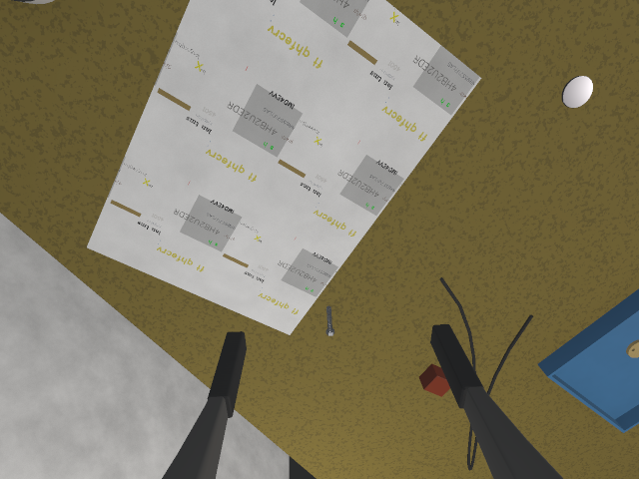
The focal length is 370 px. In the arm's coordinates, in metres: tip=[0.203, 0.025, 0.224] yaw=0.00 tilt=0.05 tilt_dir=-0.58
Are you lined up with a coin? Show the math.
Coin: pixel (577, 92)
Where the gripper would land: (312, 188)
Gap right in the image: about 0.216 m
Gap up in the image: about 0.074 m
Image right, in the arm's axes = (cos(yaw), sin(yaw)) = (cos(0.00), sin(0.00)) = (1.000, 0.000)
Image up, in the arm's axes = (-sin(yaw), cos(yaw)) = (0.000, 1.000)
Move = gap right * image right + gap up * image up = 0.216 * (1.000, 0.000) + 0.074 * (0.000, 1.000) = (0.216, 0.074) m
Goal = tip + move = (0.203, 0.025) + (0.216, 0.074) = (0.419, 0.099) m
Distance to move = sqrt(0.216^2 + 0.074^2) = 0.228 m
Lined up (within 0.02 m)? 0.228 >= 0.02, so no
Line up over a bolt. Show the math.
Bolt: pixel (329, 322)
Where the gripper would land: (312, 188)
Gap right in the image: about 0.014 m
Gap up in the image: about -0.144 m
Image right, in the arm's axes = (cos(yaw), sin(yaw)) = (cos(0.00), sin(0.00)) = (1.000, 0.000)
Image up, in the arm's axes = (-sin(yaw), cos(yaw)) = (0.000, 1.000)
Move = gap right * image right + gap up * image up = 0.014 * (1.000, 0.000) + (-0.144) * (0.000, 1.000) = (0.014, -0.144) m
Goal = tip + move = (0.203, 0.025) + (0.014, -0.144) = (0.217, -0.119) m
Distance to move = sqrt(0.014^2 + (-0.144)^2) = 0.145 m
Already lined up (within 0.02 m)? 0.145 >= 0.02, so no
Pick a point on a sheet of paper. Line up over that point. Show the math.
Sheet of paper: pixel (276, 148)
Where the gripper would land: (312, 188)
Gap right in the image: about -0.030 m
Gap up in the image: about 0.036 m
Image right, in the arm's axes = (cos(yaw), sin(yaw)) = (cos(0.00), sin(0.00)) = (1.000, 0.000)
Image up, in the arm's axes = (-sin(yaw), cos(yaw)) = (0.000, 1.000)
Move = gap right * image right + gap up * image up = -0.030 * (1.000, 0.000) + 0.036 * (0.000, 1.000) = (-0.030, 0.036) m
Goal = tip + move = (0.203, 0.025) + (-0.030, 0.036) = (0.173, 0.061) m
Distance to move = sqrt((-0.030)^2 + 0.036^2) = 0.047 m
Already lined up (within 0.02 m)? 0.047 >= 0.02, so no
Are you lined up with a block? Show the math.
Block: pixel (434, 380)
Where the gripper would land: (312, 188)
Gap right in the image: about 0.131 m
Gap up in the image: about -0.225 m
Image right, in the arm's axes = (cos(yaw), sin(yaw)) = (cos(0.00), sin(0.00)) = (1.000, 0.000)
Image up, in the arm's axes = (-sin(yaw), cos(yaw)) = (0.000, 1.000)
Move = gap right * image right + gap up * image up = 0.131 * (1.000, 0.000) + (-0.225) * (0.000, 1.000) = (0.131, -0.225) m
Goal = tip + move = (0.203, 0.025) + (0.131, -0.225) = (0.334, -0.200) m
Distance to move = sqrt(0.131^2 + (-0.225)^2) = 0.260 m
Lined up (within 0.02 m)? 0.260 >= 0.02, so no
